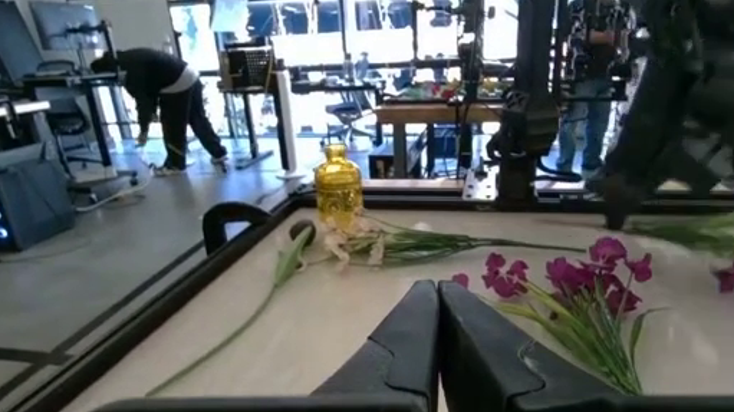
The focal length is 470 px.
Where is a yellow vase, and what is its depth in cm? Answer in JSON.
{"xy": [338, 175], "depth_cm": 65.1}
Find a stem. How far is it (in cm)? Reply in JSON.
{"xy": [230, 339], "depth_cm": 43.0}
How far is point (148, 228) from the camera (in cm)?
313.3
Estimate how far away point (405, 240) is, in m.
0.59
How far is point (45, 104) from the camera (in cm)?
324.0
